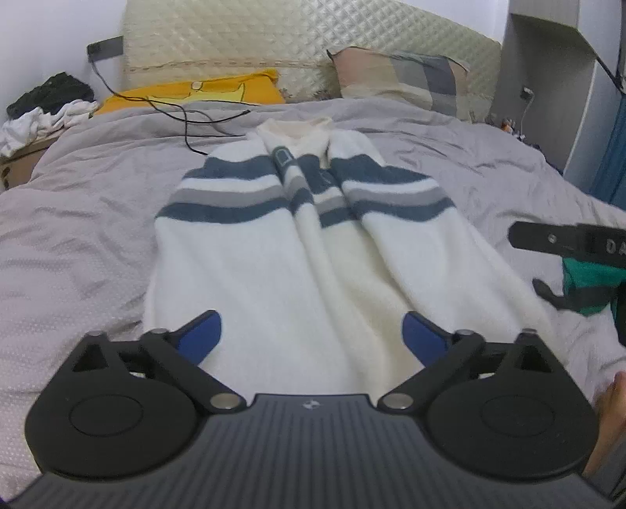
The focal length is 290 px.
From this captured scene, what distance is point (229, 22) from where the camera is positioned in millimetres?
813

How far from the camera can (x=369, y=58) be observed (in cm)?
93.9

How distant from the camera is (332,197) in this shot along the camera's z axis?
40.8 centimetres

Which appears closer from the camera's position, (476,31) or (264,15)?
(264,15)

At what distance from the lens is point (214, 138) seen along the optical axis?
602 mm

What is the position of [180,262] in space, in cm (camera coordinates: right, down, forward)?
(-13.5, 1.8, 27.5)

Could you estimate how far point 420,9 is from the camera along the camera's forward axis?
920 millimetres

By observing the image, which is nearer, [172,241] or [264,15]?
[172,241]

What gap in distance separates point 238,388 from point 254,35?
1.129 metres

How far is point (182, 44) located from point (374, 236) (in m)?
1.027

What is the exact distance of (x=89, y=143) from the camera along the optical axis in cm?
50.2

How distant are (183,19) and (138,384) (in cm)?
118.1

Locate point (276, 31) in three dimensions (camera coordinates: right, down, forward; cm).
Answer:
(-14.3, -80.8, 88.9)

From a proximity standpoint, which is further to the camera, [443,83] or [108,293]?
[443,83]

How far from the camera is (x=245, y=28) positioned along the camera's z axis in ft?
2.771

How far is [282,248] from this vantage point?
0.296m

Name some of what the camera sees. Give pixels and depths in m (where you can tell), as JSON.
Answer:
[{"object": "headboard", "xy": [273, 43], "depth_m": 0.915}, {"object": "black cable", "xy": [186, 122]}, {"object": "grey bed", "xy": [78, 219], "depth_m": 0.320}, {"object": "sweater", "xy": [305, 251], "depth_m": 0.294}]

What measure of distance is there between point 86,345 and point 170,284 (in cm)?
19.2
